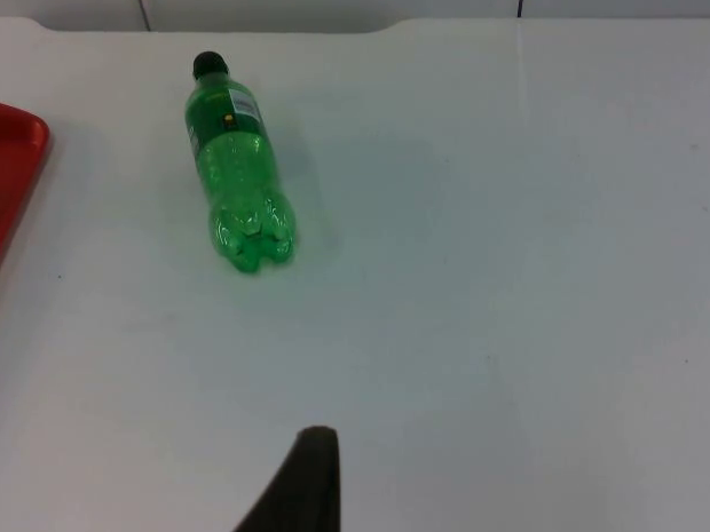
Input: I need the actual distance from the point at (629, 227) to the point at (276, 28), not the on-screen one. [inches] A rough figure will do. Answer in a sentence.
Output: The distance separating the point at (629, 227) and the point at (276, 28) is roughly 17 inches.
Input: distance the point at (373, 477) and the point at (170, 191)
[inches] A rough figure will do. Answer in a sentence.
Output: Going straight from the point at (373, 477) to the point at (170, 191) covers 12 inches.
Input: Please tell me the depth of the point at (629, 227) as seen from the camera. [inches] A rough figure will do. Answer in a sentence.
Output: Seen from the camera, the point at (629, 227) lies at a depth of 21 inches.
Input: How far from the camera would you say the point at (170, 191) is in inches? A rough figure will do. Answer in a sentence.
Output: In camera coordinates, the point at (170, 191) has a depth of 23 inches.
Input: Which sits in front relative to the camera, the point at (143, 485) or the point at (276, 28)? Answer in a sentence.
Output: Between the point at (143, 485) and the point at (276, 28), the one more in the foreground is the point at (143, 485).
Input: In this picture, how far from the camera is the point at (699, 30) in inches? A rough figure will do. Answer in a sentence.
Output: The camera sees the point at (699, 30) at a depth of 28 inches.
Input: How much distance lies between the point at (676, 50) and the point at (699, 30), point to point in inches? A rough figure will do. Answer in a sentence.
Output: The point at (676, 50) and the point at (699, 30) are 2 inches apart.
